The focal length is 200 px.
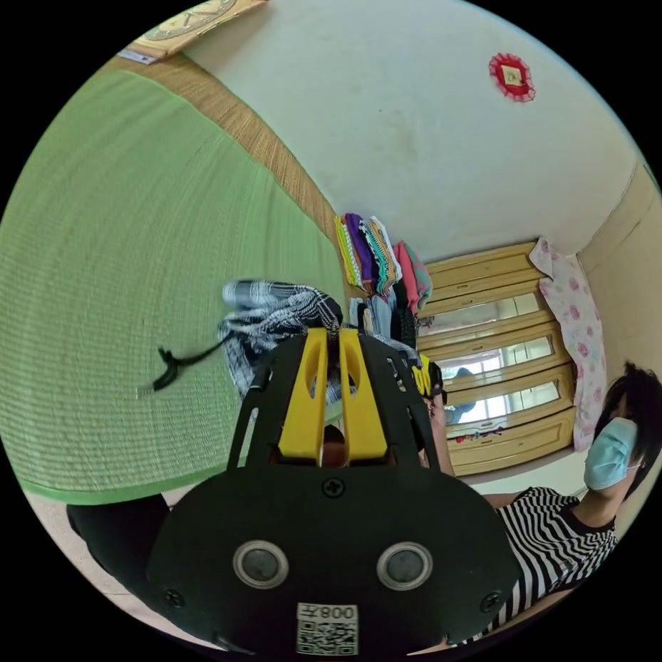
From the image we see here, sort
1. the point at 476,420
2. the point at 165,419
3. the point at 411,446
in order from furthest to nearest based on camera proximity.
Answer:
1. the point at 476,420
2. the point at 165,419
3. the point at 411,446

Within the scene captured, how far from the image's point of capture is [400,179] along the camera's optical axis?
917 mm

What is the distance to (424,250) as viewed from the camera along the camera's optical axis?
1.529 m

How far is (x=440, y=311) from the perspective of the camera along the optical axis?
5.226 feet

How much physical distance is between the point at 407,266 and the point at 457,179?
0.682 metres

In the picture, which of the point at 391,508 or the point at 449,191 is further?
the point at 449,191

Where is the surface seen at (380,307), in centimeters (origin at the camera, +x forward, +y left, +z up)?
(93.8, -23.8, 11.3)

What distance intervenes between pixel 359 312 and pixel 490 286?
4.453 feet

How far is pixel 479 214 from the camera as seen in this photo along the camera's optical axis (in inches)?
42.68

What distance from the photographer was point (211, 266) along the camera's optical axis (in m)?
0.325

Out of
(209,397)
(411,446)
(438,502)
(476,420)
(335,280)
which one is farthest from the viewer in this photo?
(476,420)

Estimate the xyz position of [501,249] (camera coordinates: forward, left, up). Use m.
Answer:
(1.345, -1.543, 0.755)

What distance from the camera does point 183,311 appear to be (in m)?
0.261

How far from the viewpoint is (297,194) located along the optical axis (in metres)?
0.719

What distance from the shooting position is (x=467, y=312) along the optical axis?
150.4cm

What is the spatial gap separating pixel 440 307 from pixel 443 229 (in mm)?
657

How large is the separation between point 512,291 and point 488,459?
147.0cm

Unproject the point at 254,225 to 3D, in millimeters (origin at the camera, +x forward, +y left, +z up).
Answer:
(455, 197, 271)

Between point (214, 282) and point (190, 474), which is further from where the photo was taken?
point (214, 282)

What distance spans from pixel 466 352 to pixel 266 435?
1.840 m

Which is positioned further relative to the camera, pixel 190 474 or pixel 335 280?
pixel 335 280

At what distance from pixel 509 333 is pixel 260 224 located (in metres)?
1.938

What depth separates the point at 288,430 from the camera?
0.067 meters
